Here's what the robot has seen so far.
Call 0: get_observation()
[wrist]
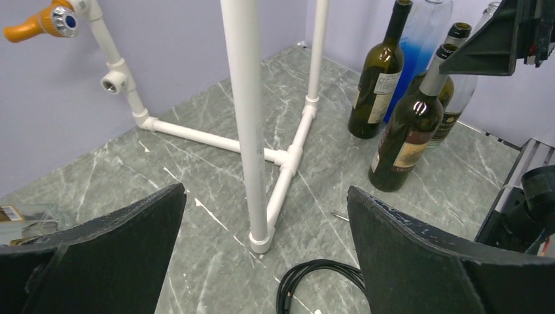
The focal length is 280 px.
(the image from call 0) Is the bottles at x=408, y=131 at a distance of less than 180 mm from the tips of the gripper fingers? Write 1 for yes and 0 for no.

0

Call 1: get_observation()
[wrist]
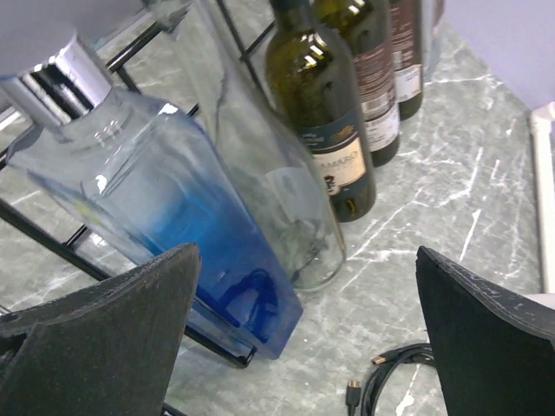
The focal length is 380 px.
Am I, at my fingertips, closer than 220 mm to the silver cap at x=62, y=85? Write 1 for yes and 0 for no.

1

